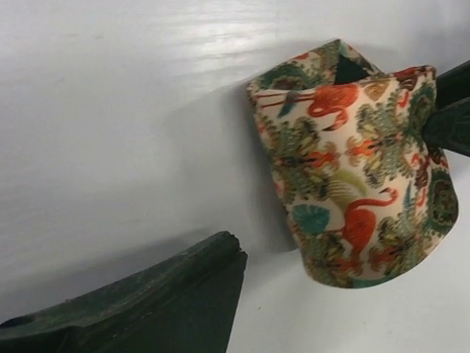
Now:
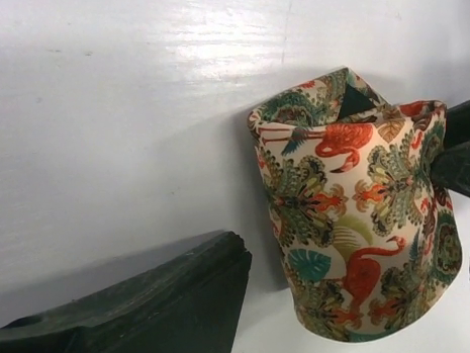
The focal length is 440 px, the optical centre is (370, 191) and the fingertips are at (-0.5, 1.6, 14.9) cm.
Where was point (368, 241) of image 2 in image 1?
[363, 193]
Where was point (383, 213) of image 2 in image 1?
[374, 167]
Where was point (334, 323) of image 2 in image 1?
[337, 271]
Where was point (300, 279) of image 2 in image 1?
[304, 233]
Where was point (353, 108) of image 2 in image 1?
[347, 77]
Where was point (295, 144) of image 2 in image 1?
[289, 106]
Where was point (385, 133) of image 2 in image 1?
[371, 92]
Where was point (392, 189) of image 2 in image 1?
[382, 144]
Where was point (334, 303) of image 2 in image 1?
[336, 253]
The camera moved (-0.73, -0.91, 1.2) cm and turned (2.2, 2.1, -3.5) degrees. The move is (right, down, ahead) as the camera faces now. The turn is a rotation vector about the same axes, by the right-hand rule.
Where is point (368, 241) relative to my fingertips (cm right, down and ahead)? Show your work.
Match in image 1: (363, 193)
Lens distortion: small
With the camera's turn undone = (363, 193) rotated by (-2.2, -2.1, 3.5) degrees = (346, 209)
Parallax in y = 209 - 241 = -32 px
Pixels from centre = 209 - 191 = 18 px
Depth = (focal length × move down - pixels from centre × move ahead) / parallax = (440 × (-0.91) - 18 × 1.2) / (-32) = (-400.4 - 21.6) / (-32) = -422 / (-32) = 13.2 cm
Right of the camera = (x - centre x) × depth / focal length = (368 - 370) × 13.2 / 440 = -0.1 cm
Down from the camera = (y - centre y) × depth / focal length = (241 - 191) × 13.2 / 440 = 1.5 cm
Offset = (right, down, depth) - fingertips = (-0.1, 1.5, 13.2) - (-0.5, 1.6, 14.9) = (0.4, -0.1, -1.7) cm
Between the fingers? maybe
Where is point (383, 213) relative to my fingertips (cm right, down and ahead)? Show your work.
Match in image 1: (374, 167)
Lens distortion: small
With the camera's turn undone = (374, 167) rotated by (-2.2, -2.1, 3.5) degrees = (359, 184)
Parallax in y = 184 - 213 = -29 px
Pixels from centre = 184 - 191 = -7 px
Depth = (focal length × move down - pixels from centre × move ahead) / parallax = (440 × (-0.91) - (-7) × 1.2) / (-29) = (-400.4 - (-8.4)) / (-29) = -392 / (-29) = 13.5 cm
Right of the camera = (x - centre x) × depth / focal length = (383 - 370) × 13.5 / 440 = 0.4 cm
Down from the camera = (y - centre y) × depth / focal length = (213 - 191) × 13.5 / 440 = 0.7 cm
Offset = (right, down, depth) - fingertips = (0.4, 0.7, 13.5) - (-0.5, 1.6, 14.9) = (0.9, -0.9, -1.4) cm
Between the fingers? maybe
